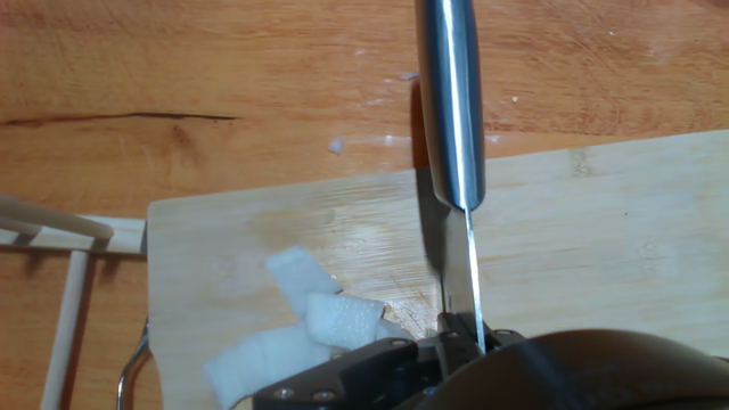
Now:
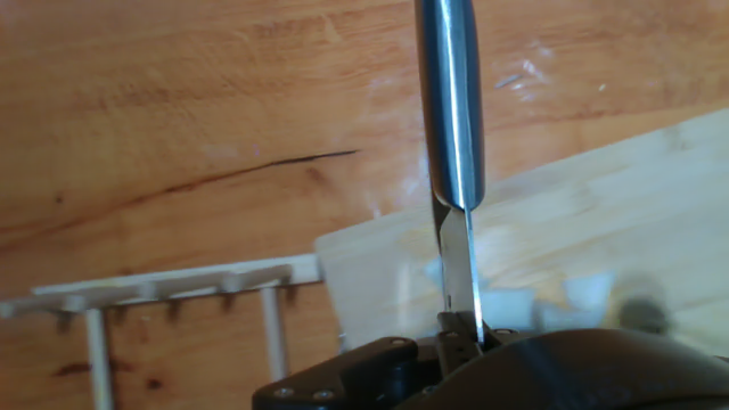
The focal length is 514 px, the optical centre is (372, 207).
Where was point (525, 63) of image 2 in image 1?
hidden
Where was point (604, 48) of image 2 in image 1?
[525, 59]
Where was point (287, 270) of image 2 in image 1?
[106, 231]
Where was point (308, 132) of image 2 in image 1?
[185, 87]
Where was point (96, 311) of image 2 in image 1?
out of view
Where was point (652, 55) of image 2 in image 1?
[575, 75]
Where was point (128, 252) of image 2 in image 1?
out of view
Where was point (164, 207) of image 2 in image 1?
[0, 140]
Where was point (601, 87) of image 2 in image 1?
[514, 99]
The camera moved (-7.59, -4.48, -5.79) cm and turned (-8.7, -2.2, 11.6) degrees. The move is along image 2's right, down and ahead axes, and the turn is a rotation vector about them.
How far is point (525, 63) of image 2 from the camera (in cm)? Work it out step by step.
Same point in image 1: hidden, so can't triangulate
Depth by eye ≈ 35.2 cm
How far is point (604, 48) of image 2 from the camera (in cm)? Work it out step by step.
Same point in image 1: (525, 59)
Lens distortion: small
Without the rotation = (525, 59) rotated by (8.7, 2.2, -11.6) degrees = (513, -65)
Parallax in y = -65 − 48 = -113 px
Pixels from centre = -65 − 207 = -272 px
Depth = (focal length × move down − pixels from centre × move ahead) / parallax = (514 × (-4.48) − (-272) × (-5.79)) / (-113) = (-2302.72 − 1574.88) / (-113) = -3877.6 / (-113) = 34.3 cm
